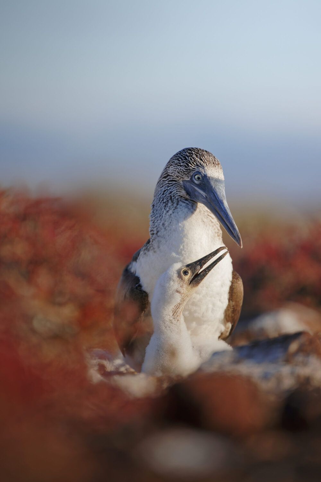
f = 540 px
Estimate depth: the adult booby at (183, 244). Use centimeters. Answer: It's roughly 80.5 cm from the lens.
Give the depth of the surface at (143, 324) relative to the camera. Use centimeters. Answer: 84.3 cm or so.
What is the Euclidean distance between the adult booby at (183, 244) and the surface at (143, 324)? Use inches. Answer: I'd say 5.7 in.
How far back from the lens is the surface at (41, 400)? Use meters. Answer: The depth is 0.465 m.
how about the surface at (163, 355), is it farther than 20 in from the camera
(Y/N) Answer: Y.
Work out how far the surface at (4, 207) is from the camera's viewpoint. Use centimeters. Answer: That's 56.3 cm.
